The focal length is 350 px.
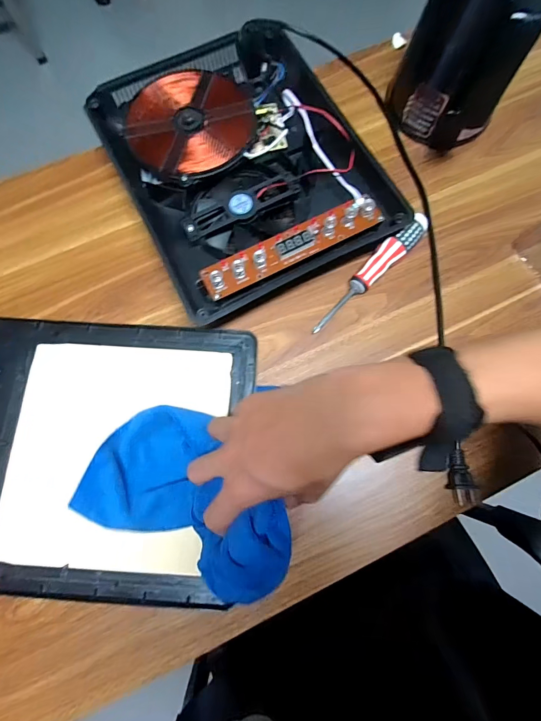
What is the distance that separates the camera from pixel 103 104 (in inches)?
17.22

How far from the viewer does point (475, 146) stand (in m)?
0.479

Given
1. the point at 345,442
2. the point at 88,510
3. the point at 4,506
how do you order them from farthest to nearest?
the point at 4,506 → the point at 88,510 → the point at 345,442

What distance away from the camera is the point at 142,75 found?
0.447 meters

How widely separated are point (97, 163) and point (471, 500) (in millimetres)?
607

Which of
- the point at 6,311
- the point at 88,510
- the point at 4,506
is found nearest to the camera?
the point at 88,510

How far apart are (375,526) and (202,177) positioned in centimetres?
43.3

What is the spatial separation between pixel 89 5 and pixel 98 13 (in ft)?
0.135

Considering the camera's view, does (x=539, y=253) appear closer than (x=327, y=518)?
No

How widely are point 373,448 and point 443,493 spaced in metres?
0.207

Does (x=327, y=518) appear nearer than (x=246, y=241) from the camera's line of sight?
Yes

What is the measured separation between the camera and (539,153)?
0.482 m

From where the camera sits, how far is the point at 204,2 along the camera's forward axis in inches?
65.71

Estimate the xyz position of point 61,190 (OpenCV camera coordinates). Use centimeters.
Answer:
(-27.6, -22.5, 45.9)

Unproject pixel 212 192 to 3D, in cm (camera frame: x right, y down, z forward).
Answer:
(-7.1, -20.5, 42.6)

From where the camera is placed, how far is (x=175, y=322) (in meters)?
0.412

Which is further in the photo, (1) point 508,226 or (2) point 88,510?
(1) point 508,226

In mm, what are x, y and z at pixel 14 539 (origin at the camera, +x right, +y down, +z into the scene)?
(-269, 188, 366)

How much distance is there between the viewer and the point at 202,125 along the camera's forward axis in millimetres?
421

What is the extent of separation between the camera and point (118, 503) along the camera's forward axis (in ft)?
1.087

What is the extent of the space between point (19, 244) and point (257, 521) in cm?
44.6

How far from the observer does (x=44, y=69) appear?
150.2 cm

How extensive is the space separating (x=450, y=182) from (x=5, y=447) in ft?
2.060
